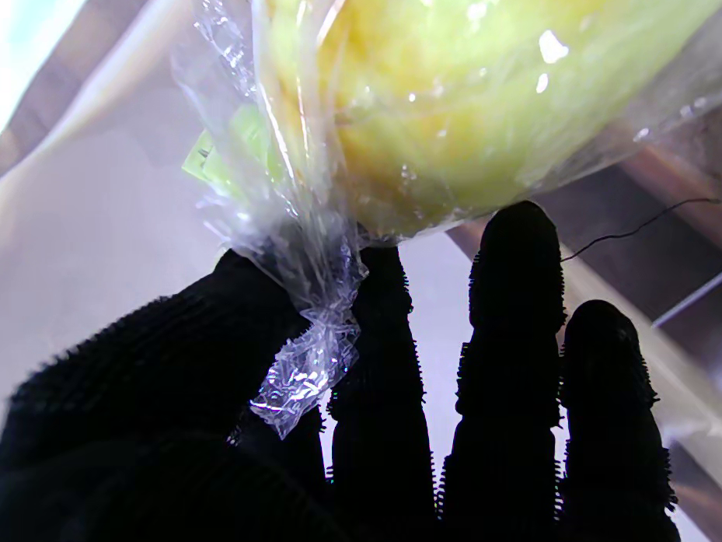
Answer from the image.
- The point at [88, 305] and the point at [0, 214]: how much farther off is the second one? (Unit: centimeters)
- ~19.2 centimetres.
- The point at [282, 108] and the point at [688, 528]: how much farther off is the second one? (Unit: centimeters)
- ~23.2 centimetres.
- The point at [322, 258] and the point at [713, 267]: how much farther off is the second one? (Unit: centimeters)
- ~27.1 centimetres.
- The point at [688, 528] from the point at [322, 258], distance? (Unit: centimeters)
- ~42.8 centimetres.
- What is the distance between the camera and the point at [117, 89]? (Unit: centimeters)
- ~83.8 centimetres.
